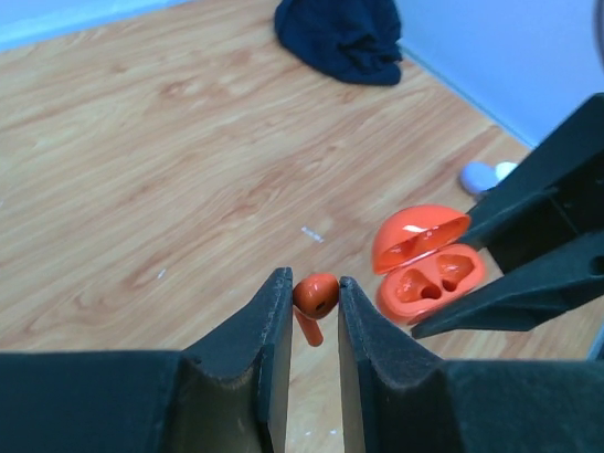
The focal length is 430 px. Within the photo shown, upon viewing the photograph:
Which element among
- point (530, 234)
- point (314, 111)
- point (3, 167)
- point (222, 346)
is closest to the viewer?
point (222, 346)

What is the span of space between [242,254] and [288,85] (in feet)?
0.907

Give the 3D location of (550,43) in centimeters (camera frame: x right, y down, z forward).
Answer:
(36.6, -26.9, 61.7)

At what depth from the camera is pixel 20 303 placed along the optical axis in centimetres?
35.9

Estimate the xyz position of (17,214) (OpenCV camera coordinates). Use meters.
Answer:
(-0.262, -0.011, 0.403)

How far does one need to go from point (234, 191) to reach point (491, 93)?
1.647ft

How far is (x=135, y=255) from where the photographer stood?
404 millimetres

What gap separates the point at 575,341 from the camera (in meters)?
0.452

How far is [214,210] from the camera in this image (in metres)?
0.451

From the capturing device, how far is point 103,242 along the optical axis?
1.328ft

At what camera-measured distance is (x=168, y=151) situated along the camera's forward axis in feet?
1.579

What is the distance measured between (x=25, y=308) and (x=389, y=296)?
0.324 meters

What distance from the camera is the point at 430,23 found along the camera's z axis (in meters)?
0.734

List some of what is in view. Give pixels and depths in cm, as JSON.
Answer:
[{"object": "orange earbud", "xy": [317, 291], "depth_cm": 13.8}]

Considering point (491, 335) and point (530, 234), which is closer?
point (530, 234)

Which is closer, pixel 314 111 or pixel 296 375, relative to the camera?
pixel 296 375

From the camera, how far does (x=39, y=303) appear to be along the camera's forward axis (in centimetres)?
36.3

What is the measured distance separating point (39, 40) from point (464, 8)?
615mm
